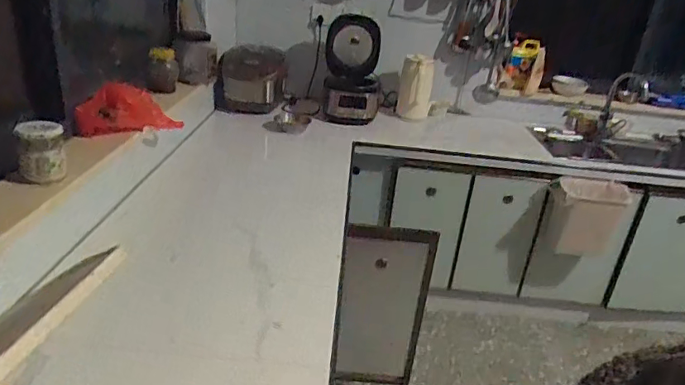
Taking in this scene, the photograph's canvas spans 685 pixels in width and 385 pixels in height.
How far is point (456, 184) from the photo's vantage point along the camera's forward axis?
2.110 metres

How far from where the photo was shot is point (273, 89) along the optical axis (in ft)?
7.918

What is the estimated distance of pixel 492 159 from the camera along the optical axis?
79.63 inches

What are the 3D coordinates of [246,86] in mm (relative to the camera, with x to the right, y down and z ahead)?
(-428, -471, 2282)

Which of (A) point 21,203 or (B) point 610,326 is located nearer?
(A) point 21,203

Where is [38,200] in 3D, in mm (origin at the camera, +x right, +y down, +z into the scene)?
(-629, 17, 1070)

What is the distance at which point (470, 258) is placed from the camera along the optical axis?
2277mm

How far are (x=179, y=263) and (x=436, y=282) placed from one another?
143.3 cm

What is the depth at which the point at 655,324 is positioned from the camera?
2.342 metres

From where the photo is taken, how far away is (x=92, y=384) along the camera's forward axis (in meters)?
0.856

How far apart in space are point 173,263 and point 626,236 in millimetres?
1839

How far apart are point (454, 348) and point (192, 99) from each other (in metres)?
1.475

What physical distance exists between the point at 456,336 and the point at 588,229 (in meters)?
0.719

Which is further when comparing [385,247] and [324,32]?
[324,32]

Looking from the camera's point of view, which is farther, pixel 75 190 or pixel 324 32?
pixel 324 32

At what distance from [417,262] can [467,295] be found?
845 mm

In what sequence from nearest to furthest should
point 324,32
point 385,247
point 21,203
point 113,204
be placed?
1. point 21,203
2. point 113,204
3. point 385,247
4. point 324,32

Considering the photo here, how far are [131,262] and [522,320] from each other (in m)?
1.769

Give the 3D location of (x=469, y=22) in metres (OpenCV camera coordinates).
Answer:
(0.589, -0.785, 2.350)

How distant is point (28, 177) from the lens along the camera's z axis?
107.8 centimetres

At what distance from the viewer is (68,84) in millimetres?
1319

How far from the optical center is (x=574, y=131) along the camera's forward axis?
8.148 ft

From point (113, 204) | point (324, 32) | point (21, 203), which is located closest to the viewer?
point (21, 203)
